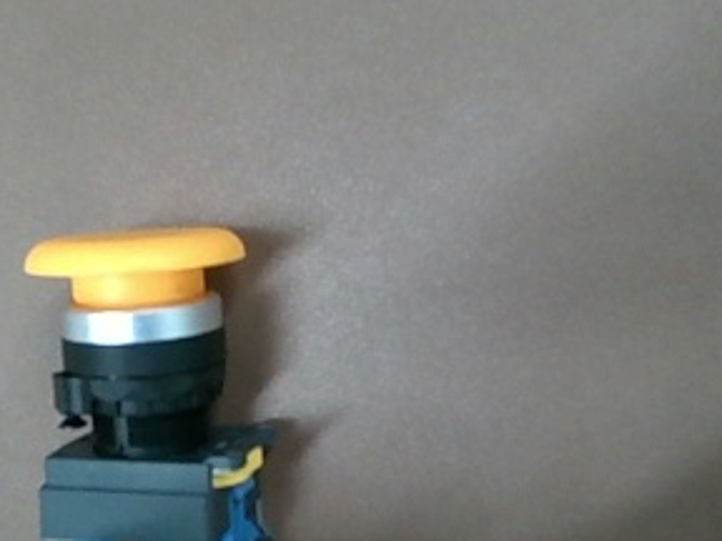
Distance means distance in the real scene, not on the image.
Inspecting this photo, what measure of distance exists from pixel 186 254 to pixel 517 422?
0.067 metres

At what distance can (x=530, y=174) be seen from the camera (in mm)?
177

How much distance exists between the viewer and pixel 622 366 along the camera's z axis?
0.569 feet

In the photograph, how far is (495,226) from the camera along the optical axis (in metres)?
0.178

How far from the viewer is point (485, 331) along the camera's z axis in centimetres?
17.9

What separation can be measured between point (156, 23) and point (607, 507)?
0.125 meters

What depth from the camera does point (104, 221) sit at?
0.194 m

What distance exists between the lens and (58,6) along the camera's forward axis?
195mm

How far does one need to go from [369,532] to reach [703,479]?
0.199ft

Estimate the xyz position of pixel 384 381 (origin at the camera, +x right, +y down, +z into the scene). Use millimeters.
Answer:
(4, 21, 183)

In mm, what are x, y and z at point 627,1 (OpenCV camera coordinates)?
(46, -47, 173)

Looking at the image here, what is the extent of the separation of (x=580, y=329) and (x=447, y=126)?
4.4cm

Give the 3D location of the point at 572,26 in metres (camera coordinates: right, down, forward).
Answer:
(0.037, -0.043, 0.175)

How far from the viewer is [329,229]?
0.185 metres

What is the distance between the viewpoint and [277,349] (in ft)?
0.614

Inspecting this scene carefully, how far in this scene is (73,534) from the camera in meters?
0.164
